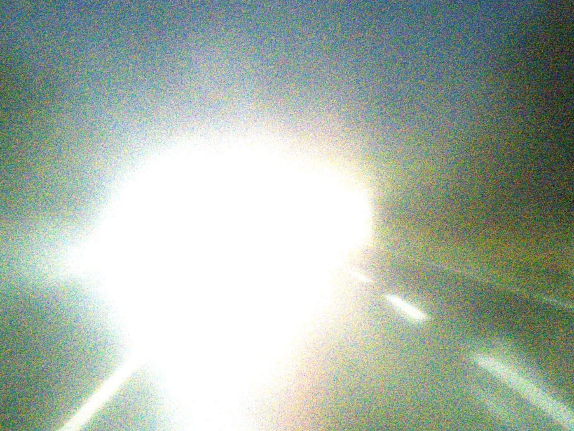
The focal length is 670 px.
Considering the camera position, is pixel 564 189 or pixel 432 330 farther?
pixel 564 189

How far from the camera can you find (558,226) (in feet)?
81.8

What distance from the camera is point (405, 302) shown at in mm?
11900

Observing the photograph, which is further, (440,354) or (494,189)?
(494,189)

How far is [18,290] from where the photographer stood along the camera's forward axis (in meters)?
13.5

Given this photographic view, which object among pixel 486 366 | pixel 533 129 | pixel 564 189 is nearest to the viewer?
pixel 486 366

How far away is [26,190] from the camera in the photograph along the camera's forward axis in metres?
37.7

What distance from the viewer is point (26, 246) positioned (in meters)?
34.5

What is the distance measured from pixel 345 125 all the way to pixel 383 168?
4.79m

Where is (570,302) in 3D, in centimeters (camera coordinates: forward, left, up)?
(1244, -532, -154)

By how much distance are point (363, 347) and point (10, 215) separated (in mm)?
31883

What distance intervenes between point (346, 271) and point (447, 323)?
47.9m

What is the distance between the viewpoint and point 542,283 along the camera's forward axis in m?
14.3

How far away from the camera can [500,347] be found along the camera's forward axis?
7.66 meters

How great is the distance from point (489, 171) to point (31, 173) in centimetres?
2549

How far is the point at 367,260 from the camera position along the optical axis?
187 ft

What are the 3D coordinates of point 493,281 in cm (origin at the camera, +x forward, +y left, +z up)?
(1618, -502, -152)

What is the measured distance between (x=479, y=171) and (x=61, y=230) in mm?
25967

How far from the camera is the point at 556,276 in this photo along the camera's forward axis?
1723 cm

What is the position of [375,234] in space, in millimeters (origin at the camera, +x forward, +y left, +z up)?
(57123, -7625, -1544)

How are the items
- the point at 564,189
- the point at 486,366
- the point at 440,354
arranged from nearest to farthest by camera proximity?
the point at 486,366, the point at 440,354, the point at 564,189

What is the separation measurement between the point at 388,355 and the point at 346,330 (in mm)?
1520

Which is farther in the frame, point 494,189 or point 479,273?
point 494,189
